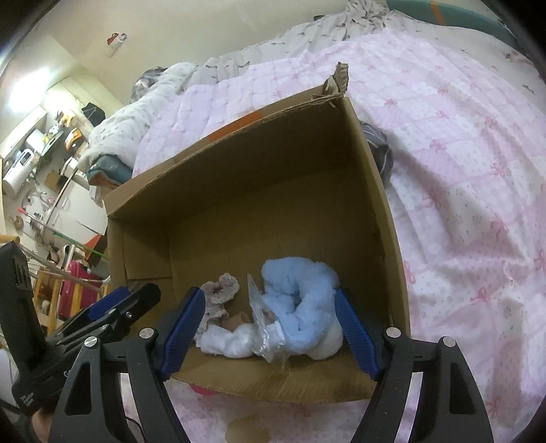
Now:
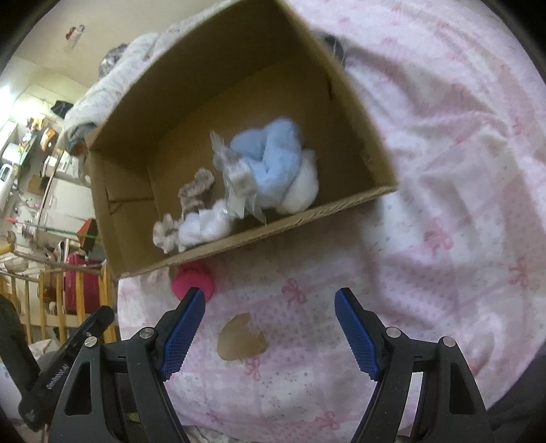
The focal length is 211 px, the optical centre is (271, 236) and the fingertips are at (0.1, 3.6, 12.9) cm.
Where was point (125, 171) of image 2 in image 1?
[145, 247]
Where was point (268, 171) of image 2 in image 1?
[300, 332]
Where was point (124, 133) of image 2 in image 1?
[148, 211]
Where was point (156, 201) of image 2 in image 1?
[174, 282]
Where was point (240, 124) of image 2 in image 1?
[274, 240]
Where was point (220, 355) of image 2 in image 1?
[226, 438]
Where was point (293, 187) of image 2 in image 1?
[320, 345]
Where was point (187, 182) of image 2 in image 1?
[211, 280]
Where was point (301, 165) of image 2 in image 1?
[331, 323]
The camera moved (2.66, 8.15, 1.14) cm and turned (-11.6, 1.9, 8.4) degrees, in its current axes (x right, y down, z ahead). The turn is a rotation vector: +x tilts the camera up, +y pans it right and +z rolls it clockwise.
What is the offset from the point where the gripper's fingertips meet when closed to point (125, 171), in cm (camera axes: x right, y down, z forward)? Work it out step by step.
Same point in image 1: (145, 247)
Lens distortion: too large to triangulate
Depth ≈ 23.5 cm
Right of the camera ≈ -20.7 cm
Down from the camera ≈ -9.1 cm
From the fingertips = (right, down, depth) - fingertips = (-20.7, -9.1, 23.5) - (0.1, 3.6, 12.9) = (-20.8, -12.7, 10.6) cm
Between the fingers? no
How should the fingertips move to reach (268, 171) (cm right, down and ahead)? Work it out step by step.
Same point in image 1: (300, 332)
Lens distortion: too large to triangulate
Depth ≈ 14.0 cm
Right of the camera = (x - centre x) * depth / focal length = (268 - 271) * 14.0 / 211 = -0.2 cm
Down from the camera = (y - centre y) * depth / focal length = (171 - 236) * 14.0 / 211 = -4.3 cm
From the fingertips = (right, down, depth) - fingertips = (-0.2, -4.3, 14.0) - (0.1, 3.6, 12.9) = (-0.3, -7.9, 1.1) cm
Between the fingers? no
